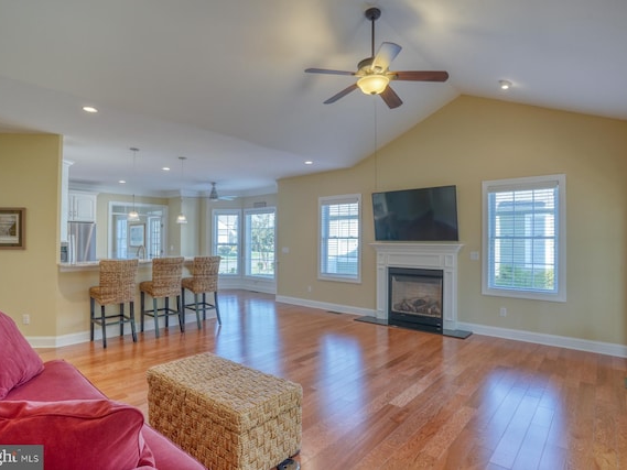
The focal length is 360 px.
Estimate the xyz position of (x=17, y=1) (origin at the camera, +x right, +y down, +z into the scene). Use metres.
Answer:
(-2.07, -1.63, 2.55)

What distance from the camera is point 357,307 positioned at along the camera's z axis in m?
6.78

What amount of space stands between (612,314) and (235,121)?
523 cm

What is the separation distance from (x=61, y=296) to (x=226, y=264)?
17.9 ft

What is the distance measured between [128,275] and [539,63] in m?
5.40

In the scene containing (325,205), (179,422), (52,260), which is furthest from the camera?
(325,205)

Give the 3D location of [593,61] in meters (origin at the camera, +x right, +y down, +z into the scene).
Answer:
(2.45, -1.52, 3.11)

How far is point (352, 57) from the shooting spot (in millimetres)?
3963

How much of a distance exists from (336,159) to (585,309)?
4259mm

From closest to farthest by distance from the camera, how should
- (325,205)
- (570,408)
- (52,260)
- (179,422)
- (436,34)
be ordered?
(179,422)
(570,408)
(436,34)
(52,260)
(325,205)

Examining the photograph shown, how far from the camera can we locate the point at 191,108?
13.5 feet

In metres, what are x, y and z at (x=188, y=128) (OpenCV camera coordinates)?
(-1.56, -1.34, 4.53)

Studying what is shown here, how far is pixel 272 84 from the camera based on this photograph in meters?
4.06

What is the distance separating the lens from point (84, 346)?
4.73 m

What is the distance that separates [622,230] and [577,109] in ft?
5.15

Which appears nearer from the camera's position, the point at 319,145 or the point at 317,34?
the point at 317,34

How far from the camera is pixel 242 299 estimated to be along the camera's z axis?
27.2ft

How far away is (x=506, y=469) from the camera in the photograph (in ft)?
7.23

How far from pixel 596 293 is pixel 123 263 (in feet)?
19.9

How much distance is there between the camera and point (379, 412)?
2915mm

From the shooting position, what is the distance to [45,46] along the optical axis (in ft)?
9.68

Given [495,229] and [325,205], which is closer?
[495,229]
